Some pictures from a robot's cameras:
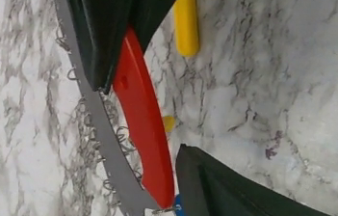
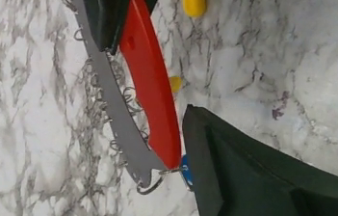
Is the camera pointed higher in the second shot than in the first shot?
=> no
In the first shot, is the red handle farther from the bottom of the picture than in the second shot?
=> no
